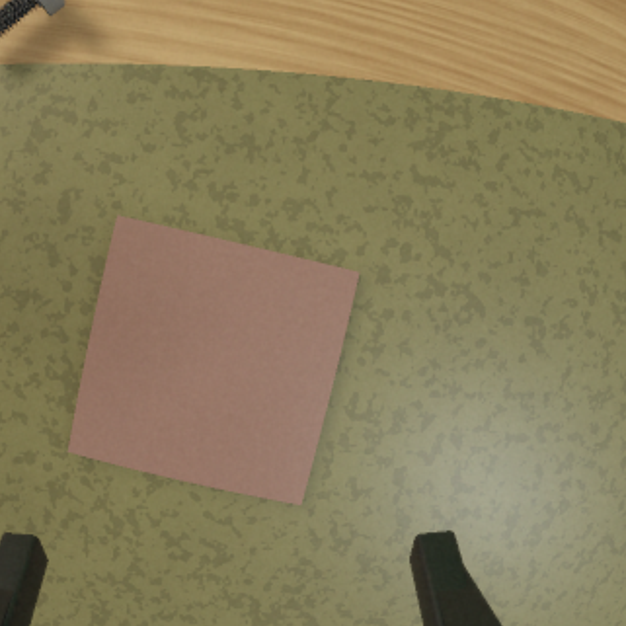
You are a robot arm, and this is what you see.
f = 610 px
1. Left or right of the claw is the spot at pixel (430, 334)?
Going by the photo, right.
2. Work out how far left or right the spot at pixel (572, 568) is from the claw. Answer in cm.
About 15.3 centimetres right, I think.
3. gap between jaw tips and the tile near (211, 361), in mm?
roughly 103 millimetres
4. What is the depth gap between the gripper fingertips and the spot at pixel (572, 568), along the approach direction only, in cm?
Around 6.3 centimetres forward.
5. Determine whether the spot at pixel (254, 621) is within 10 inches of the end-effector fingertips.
yes
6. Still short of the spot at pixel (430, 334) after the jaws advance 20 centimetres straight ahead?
no
